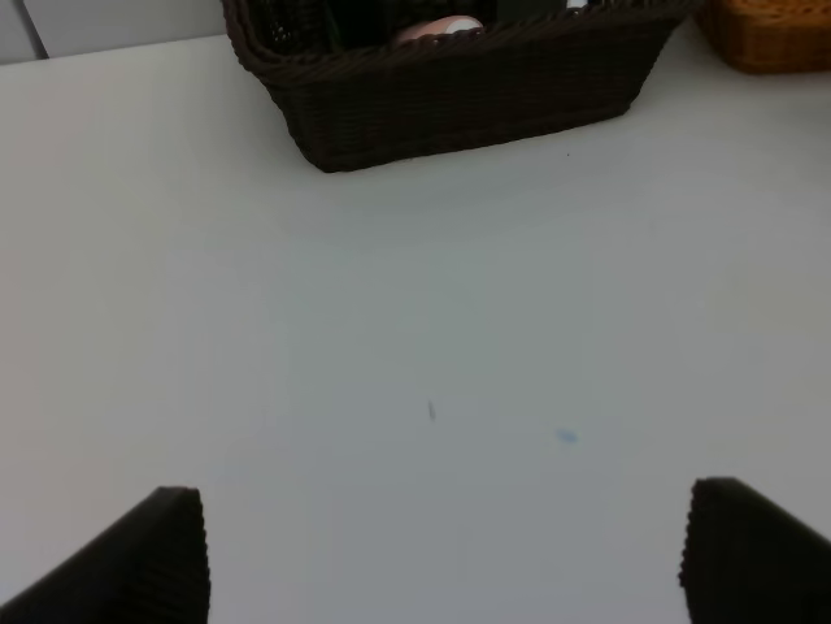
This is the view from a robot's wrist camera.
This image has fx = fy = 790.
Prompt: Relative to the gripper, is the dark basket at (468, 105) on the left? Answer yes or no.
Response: No.

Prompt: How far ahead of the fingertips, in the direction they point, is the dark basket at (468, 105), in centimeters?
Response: It's 39.8 cm.

